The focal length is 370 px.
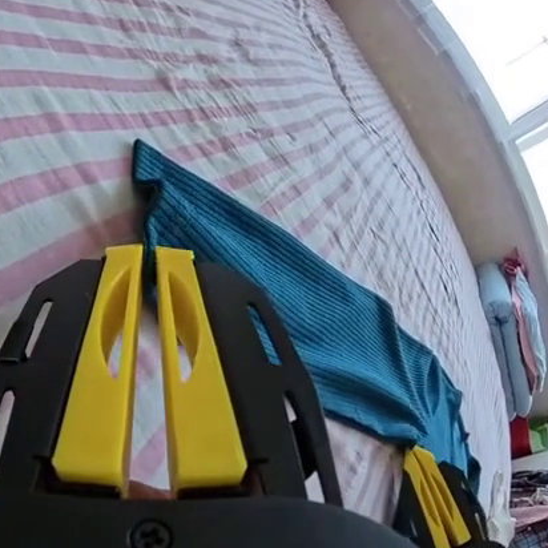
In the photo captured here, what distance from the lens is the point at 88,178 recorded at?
23.5cm

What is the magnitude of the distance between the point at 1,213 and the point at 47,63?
15.9 centimetres

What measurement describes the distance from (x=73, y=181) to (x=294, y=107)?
0.538 metres

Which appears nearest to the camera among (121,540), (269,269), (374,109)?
(121,540)

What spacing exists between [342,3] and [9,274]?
8.677 feet

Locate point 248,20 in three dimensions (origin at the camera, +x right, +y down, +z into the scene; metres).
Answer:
(-0.018, -0.520, 0.681)

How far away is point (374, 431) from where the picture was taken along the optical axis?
1.645 ft

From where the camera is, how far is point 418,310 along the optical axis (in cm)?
91.8

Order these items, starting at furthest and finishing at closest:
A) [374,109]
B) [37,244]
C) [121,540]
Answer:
1. [374,109]
2. [37,244]
3. [121,540]

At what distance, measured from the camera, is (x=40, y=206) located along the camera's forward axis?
0.629ft

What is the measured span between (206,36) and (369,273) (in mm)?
474

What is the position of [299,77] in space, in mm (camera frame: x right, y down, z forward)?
(81, -430, 788)

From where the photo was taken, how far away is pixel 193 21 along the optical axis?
476 mm

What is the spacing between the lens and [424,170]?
199.3 centimetres

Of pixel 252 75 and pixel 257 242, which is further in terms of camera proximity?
pixel 252 75

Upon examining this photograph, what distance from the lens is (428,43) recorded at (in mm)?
2022

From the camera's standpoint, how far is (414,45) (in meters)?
2.064

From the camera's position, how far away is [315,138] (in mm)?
688

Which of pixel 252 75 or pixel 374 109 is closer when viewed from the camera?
pixel 252 75

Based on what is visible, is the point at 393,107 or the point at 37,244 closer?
the point at 37,244

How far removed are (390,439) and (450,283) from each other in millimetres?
939

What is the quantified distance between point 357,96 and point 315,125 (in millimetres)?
717

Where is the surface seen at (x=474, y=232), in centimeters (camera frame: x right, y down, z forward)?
(135.6, -24.5, 241.2)
